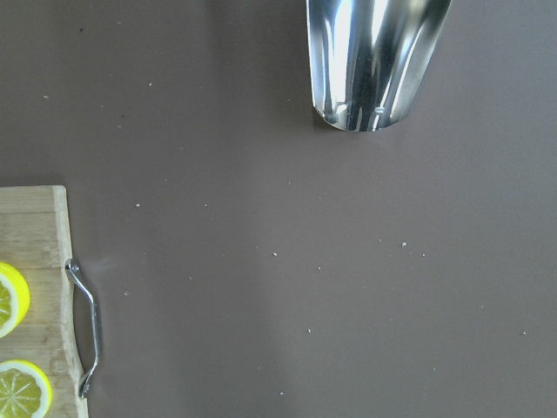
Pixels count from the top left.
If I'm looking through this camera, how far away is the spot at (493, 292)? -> Around 31.8 centimetres
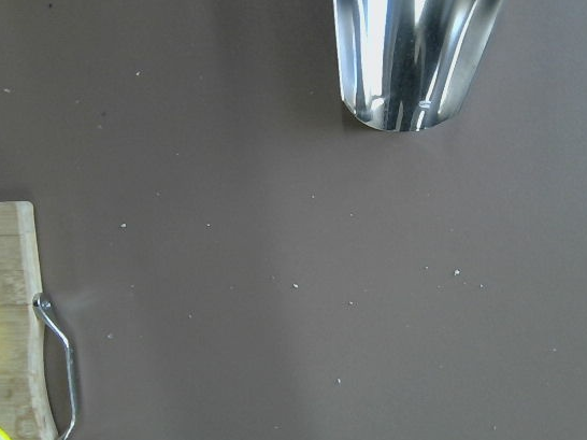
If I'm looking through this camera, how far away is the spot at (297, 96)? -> Around 30.9 centimetres
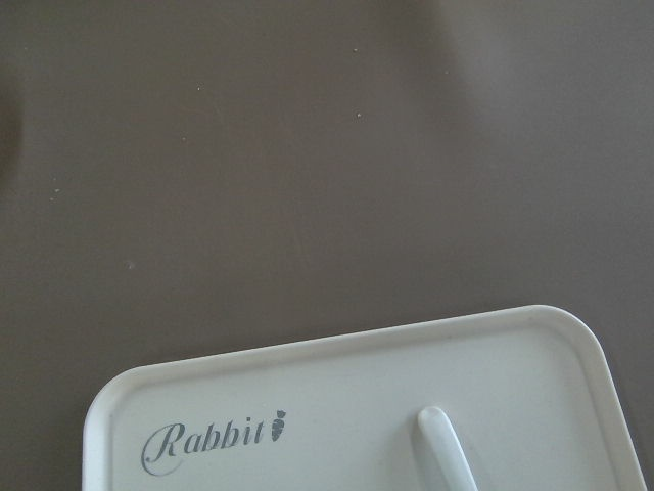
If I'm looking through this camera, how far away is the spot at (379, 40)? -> Around 36.9 centimetres
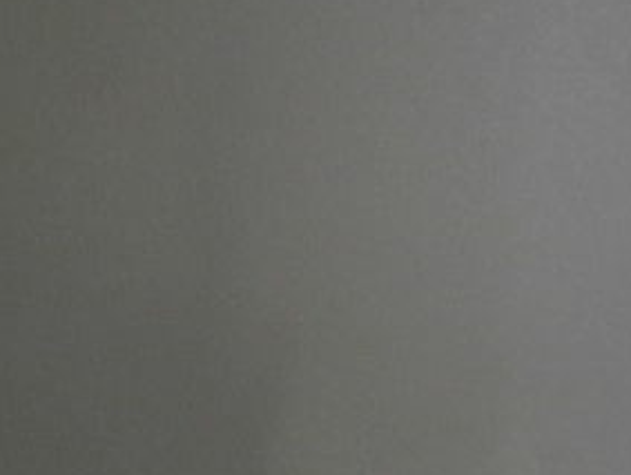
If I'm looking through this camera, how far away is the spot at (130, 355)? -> Around 23.8 centimetres
